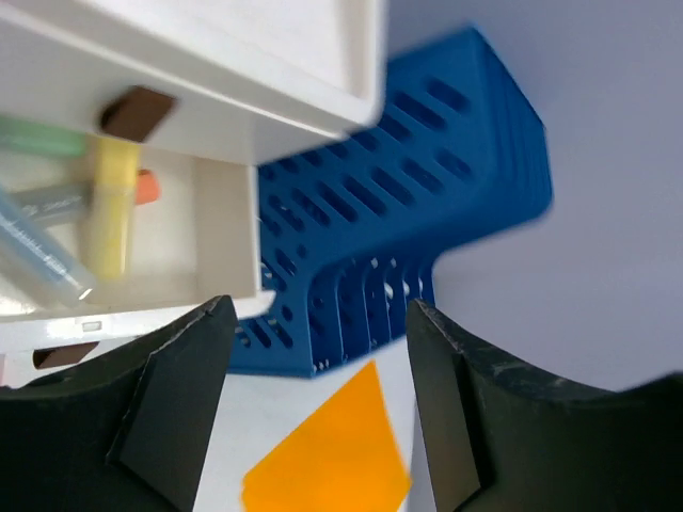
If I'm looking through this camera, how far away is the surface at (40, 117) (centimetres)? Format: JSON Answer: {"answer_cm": 18.8}
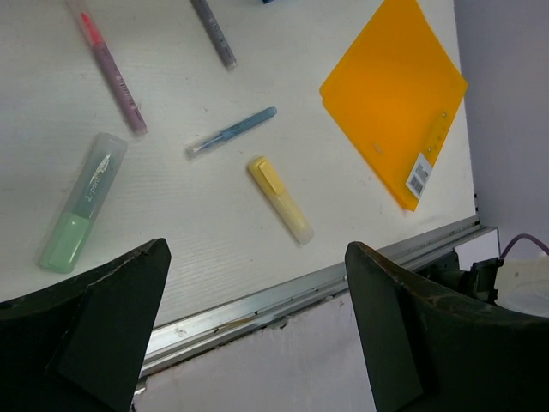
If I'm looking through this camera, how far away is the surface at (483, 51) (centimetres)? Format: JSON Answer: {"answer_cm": 68.7}
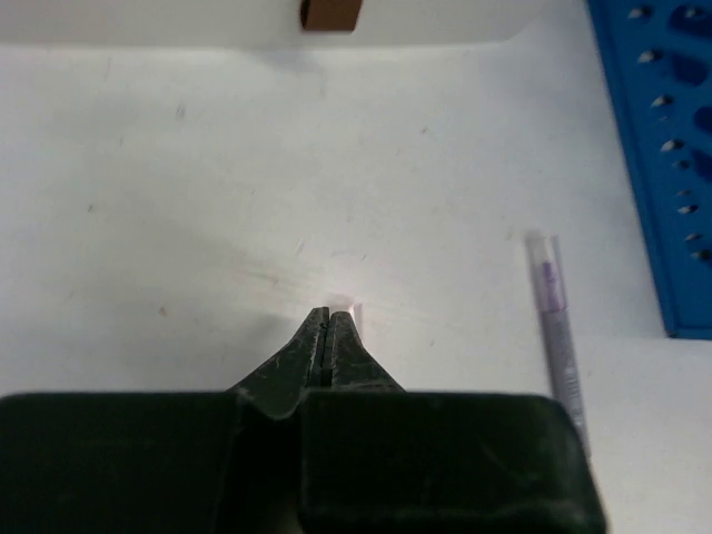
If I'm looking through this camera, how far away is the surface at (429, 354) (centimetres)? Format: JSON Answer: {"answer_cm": 20.6}
